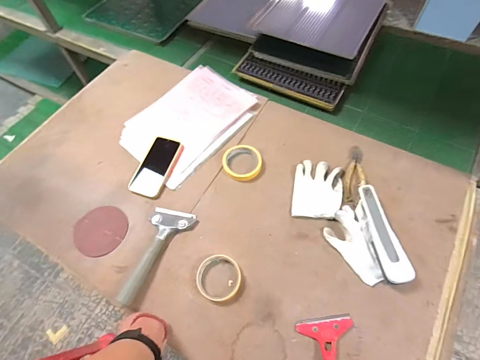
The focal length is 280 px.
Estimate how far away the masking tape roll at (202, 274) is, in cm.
54.7
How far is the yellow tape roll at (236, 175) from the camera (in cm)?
67.1
